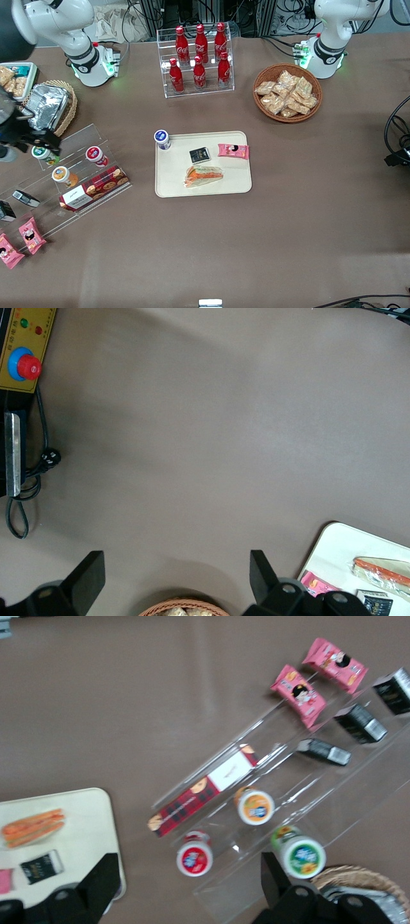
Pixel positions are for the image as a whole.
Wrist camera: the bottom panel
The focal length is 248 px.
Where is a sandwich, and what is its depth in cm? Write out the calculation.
Position in the image: (33, 826)
Edge pixels: (30, 816), (38, 838)
Span in pixels = sqrt((38 - 30)^2 + (838 - 816)^2) = 23 px
Real span ≈ 5.0 cm
Distance = focal length * real span / span in pixels = 248 * 5.0 / 23 = 53.9 cm
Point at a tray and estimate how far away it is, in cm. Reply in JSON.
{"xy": [86, 821], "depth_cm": 56.9}
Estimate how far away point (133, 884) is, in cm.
57.6
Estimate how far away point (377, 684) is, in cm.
44.6
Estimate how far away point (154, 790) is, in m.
0.567
